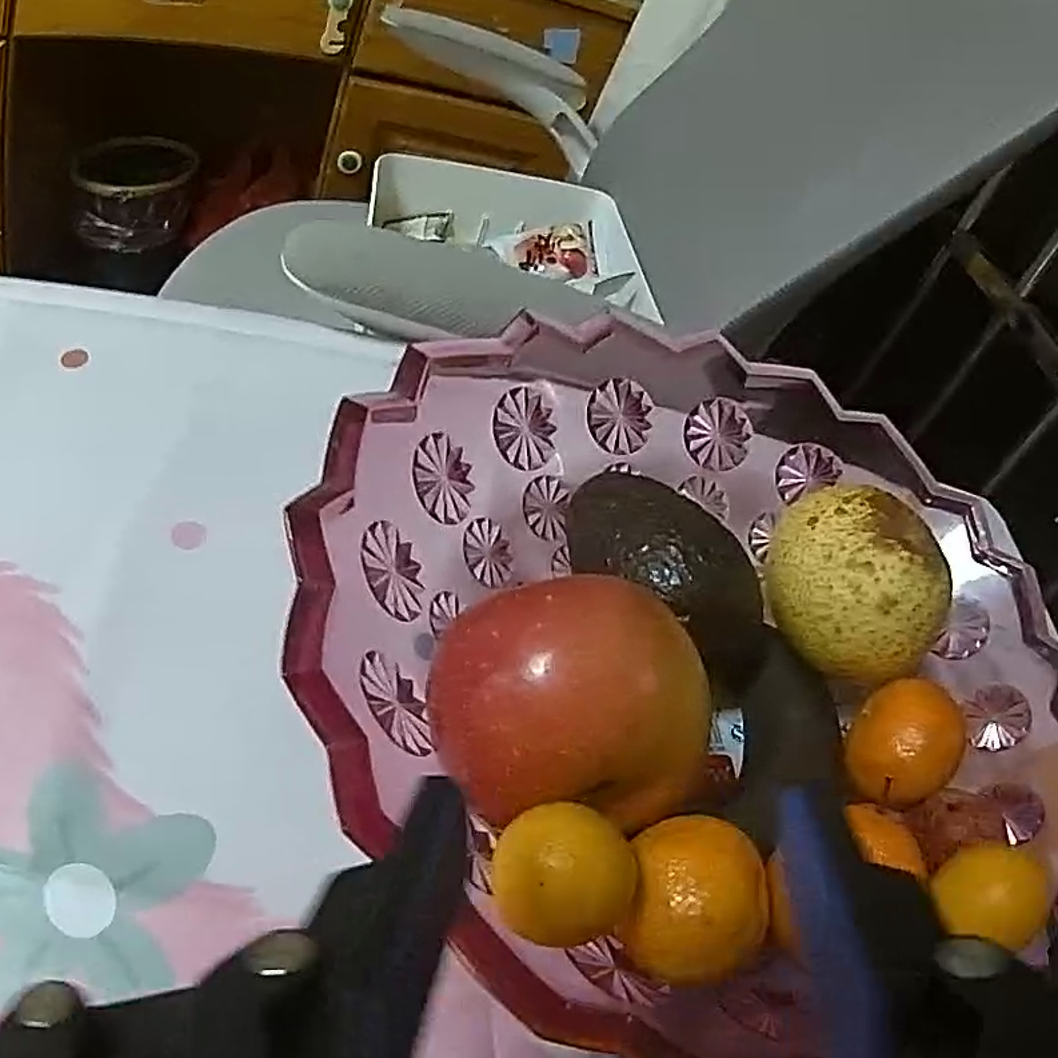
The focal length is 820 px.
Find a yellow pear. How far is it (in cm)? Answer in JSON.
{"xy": [858, 575], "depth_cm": 25.6}
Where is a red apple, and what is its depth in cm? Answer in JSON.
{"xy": [565, 701], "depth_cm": 16.8}
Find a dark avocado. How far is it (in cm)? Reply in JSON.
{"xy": [659, 555], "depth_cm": 25.2}
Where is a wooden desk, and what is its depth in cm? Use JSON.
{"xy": [152, 8], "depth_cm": 69.8}
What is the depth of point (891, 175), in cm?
42.7
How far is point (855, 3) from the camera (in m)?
0.518
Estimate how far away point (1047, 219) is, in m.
0.583
